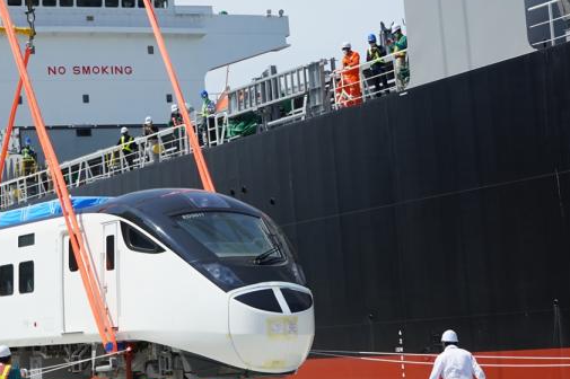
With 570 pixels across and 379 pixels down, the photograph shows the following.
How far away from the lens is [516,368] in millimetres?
19245

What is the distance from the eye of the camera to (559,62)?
19.0m

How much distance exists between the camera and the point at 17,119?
39590mm

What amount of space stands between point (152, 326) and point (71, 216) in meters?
2.48

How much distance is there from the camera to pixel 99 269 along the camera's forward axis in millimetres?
18880

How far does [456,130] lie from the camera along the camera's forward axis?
2066 cm

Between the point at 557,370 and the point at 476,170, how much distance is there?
3453mm

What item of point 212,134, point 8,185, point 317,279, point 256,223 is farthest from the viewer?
point 8,185

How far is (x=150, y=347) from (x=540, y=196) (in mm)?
6223

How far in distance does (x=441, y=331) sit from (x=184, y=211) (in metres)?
5.09

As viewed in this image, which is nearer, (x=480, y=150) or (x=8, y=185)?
(x=480, y=150)

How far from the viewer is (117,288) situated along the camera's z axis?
18.5m

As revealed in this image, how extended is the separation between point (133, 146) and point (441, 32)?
12.2m

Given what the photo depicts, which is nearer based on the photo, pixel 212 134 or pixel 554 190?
pixel 554 190

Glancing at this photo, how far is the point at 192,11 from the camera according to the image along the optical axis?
42.2m

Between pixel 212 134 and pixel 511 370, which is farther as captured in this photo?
pixel 212 134

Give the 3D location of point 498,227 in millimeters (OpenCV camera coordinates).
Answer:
(3291, 587, 19702)

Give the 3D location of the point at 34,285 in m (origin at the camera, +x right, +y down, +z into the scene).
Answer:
(-4.09, 1.57, 20.33)

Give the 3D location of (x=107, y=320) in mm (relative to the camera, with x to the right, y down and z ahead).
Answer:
(-2633, 1956, 18582)

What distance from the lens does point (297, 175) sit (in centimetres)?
2422

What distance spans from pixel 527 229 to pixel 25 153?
20.3 metres

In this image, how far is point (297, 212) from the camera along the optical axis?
24.1 meters

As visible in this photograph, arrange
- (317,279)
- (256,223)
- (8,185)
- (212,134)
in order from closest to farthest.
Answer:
(256,223)
(317,279)
(212,134)
(8,185)
